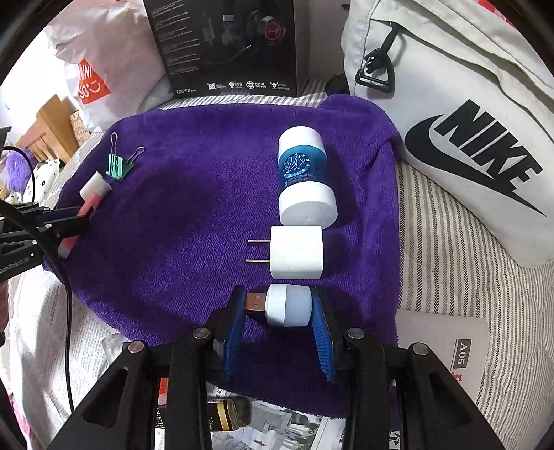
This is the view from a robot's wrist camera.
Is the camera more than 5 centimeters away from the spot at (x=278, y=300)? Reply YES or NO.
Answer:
YES
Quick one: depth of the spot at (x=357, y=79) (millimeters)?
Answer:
144 millimeters
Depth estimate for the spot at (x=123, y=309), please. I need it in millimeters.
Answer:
126 millimeters
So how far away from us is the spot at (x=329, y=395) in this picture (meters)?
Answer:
0.085 meters
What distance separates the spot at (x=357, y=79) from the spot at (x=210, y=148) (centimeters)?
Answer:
15.3 centimeters
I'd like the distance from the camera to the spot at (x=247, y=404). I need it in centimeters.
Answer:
9.7 centimeters
